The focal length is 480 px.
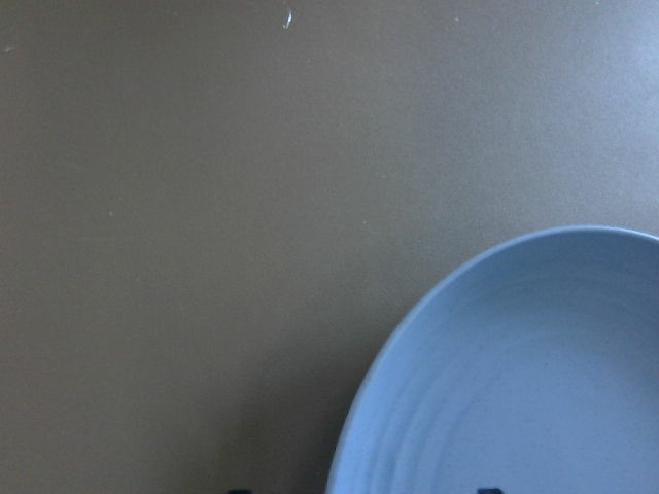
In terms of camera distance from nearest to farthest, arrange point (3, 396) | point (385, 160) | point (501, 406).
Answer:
point (3, 396) → point (501, 406) → point (385, 160)

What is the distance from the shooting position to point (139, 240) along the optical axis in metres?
0.171

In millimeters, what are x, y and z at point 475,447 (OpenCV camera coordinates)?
(53, 72, 175)

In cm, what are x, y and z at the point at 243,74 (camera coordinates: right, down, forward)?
(-3.6, -7.2, 19.8)

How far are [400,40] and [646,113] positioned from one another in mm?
136

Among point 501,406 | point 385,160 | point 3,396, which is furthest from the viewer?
point 385,160

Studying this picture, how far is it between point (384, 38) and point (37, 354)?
0.189m

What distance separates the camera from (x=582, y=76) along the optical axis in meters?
0.243

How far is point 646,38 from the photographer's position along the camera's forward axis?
0.262 m

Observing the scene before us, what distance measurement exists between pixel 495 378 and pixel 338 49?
0.153 m

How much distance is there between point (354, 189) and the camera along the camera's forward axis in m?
0.196

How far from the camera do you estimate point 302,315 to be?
178 millimetres

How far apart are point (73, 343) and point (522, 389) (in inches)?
6.40

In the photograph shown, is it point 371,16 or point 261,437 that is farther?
point 371,16

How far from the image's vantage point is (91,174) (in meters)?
0.173

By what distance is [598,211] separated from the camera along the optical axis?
22.3 cm

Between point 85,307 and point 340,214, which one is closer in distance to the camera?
point 85,307

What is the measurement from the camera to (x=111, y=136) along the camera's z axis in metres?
0.178

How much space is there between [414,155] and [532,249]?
0.064 m

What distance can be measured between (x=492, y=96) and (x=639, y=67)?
97mm

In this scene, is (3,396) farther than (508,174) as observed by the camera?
No

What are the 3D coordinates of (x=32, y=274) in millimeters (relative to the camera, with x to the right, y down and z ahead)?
(-100, 8, 160)

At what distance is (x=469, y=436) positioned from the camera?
0.175m
